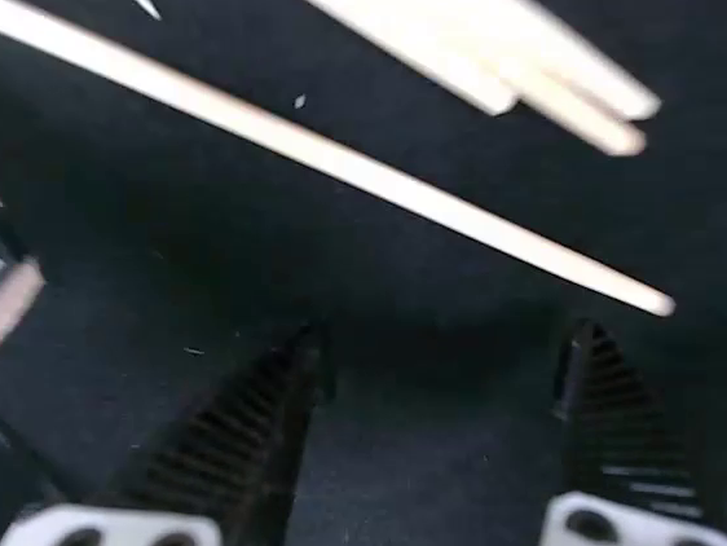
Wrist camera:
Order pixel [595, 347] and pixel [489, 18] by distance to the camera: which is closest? Pixel [489, 18]
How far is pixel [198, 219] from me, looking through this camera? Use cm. ~12.5 centimeters
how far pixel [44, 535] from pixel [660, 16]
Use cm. ~11.2 centimeters
